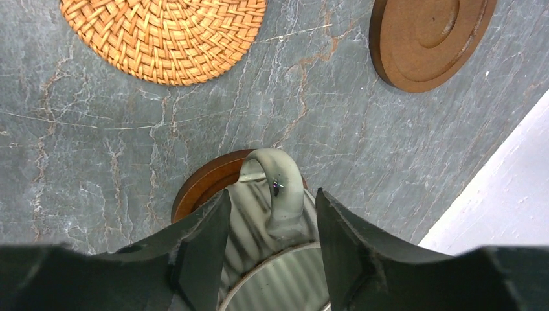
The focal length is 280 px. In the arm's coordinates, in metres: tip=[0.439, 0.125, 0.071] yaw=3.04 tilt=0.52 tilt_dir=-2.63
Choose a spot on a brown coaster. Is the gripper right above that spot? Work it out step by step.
Brown coaster: at (174, 41)
Spot straight below the gripper: (270, 188)
Offset right in the picture ≈ -0.029 m
Offset up in the picture ≈ 0.066 m
Picture right, in the arm's axes = (cos(yaw), sin(yaw)) = (cos(3.04), sin(3.04)) = (-0.995, 0.101)
Picture up, in the arm's axes = (-sin(yaw), cos(yaw)) = (-0.101, -0.995)
Move = offset right · picture right + offset up · picture up = -0.029 · (-0.995, 0.101) + 0.066 · (-0.101, -0.995) = (0.022, -0.069) m
New position = tip + move = (0.439, 0.125) + (0.022, -0.069) = (0.461, 0.056) m
Distance to move = √(0.022² + (-0.069)²) = 0.072 m
Lined up (within 0.02 m)? 0.072 ≥ 0.02, so no
